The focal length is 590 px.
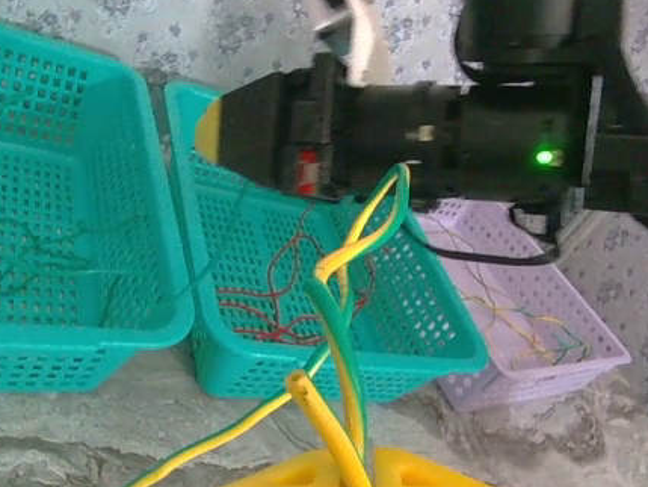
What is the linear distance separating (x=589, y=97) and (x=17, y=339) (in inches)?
12.01

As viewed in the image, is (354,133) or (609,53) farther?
(354,133)

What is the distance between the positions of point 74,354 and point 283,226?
0.363m

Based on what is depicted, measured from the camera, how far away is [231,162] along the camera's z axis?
0.313 m

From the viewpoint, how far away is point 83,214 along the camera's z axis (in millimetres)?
557

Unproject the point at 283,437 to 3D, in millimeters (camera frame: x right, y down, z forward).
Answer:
(-33, 158, 479)

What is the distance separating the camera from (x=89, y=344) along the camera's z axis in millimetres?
336

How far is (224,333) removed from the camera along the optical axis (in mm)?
388

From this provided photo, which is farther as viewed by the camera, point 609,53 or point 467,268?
point 467,268

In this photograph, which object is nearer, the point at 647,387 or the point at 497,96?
the point at 497,96

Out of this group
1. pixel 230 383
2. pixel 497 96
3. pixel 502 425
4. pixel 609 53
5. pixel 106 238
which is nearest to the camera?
pixel 609 53

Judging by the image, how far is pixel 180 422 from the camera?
0.446 metres

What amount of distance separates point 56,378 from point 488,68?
32.6cm

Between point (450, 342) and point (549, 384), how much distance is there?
162 mm

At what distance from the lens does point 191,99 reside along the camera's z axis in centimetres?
61.8

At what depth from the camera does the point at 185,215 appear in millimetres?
460

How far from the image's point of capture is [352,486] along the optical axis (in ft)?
0.247

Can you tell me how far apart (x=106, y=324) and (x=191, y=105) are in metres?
0.262

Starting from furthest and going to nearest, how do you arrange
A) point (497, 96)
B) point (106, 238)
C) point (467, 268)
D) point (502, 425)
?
point (467, 268) > point (502, 425) > point (106, 238) > point (497, 96)

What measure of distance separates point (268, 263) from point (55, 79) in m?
0.269

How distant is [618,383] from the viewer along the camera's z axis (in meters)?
0.801

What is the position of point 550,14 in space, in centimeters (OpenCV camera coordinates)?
(9.0, -9.1, 23.4)

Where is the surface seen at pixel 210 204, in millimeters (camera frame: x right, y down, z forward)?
(-124, -42, 662)
